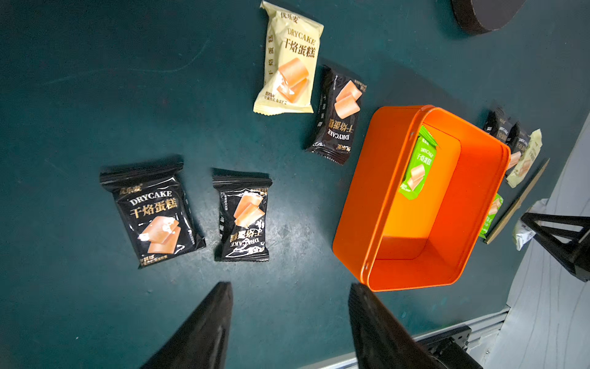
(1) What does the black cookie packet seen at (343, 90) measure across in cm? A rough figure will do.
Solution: 4 cm.
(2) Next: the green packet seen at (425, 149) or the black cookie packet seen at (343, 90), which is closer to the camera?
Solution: The black cookie packet.
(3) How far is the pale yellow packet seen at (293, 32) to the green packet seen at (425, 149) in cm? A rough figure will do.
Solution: 20 cm.
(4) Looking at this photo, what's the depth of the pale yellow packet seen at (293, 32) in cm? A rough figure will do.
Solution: 16 cm.
